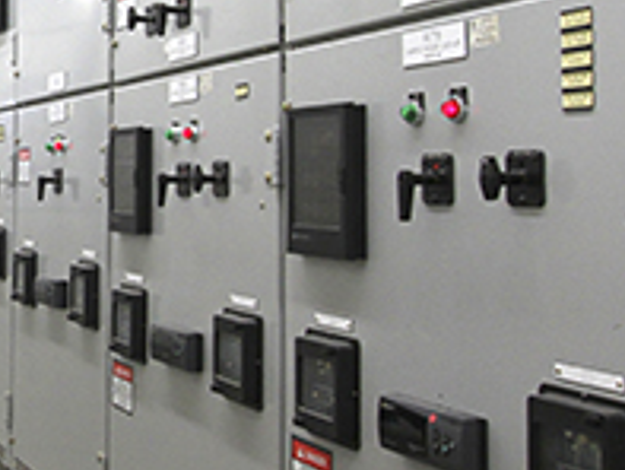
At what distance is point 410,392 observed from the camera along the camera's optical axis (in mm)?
1739

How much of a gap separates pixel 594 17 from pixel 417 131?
376 millimetres

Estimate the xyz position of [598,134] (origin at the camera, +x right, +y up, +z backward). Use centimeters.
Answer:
(36, 13, -141)

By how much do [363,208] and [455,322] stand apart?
28cm

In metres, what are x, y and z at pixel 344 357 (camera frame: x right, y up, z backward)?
(0.05, -0.21, -1.85)

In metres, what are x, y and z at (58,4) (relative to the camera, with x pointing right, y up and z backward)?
(-0.80, 0.72, -3.20)

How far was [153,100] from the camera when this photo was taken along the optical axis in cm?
255

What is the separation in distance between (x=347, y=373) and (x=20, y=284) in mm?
1900

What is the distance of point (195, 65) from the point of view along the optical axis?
92.7 inches

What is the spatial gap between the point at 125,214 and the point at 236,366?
0.65 meters

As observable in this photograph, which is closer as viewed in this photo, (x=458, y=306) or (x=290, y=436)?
(x=458, y=306)

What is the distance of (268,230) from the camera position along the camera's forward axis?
2.09 metres

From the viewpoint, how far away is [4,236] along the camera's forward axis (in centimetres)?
369

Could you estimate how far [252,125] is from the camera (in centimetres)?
213

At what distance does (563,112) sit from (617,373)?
1.12ft

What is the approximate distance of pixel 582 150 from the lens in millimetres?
1433

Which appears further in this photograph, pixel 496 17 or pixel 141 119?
pixel 141 119

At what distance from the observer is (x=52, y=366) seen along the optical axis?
10.7ft

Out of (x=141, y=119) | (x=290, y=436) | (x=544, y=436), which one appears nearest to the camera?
(x=544, y=436)

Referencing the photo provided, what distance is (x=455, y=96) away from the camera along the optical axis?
5.31 feet

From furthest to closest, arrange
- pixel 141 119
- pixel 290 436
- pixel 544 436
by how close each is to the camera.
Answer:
pixel 141 119 > pixel 290 436 > pixel 544 436

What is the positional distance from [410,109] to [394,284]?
0.29 meters
